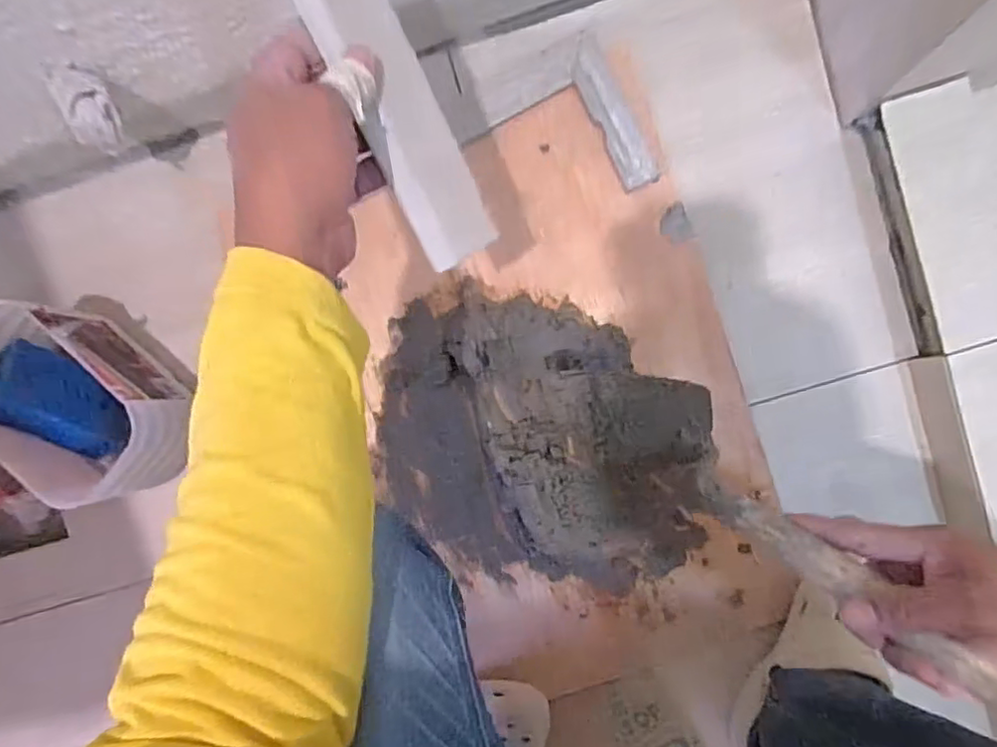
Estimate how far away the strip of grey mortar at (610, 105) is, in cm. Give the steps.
Edges: (578, 45), (647, 185)
Real span: about 14.4 cm
Span in the image = sqrt((647 - 578)^2 + (185 - 45)^2) = 156 px
Focal length: about 610 px
Distance = focal length * real span / span in the image = 610 * 14.4 / 156 = 56.3 cm
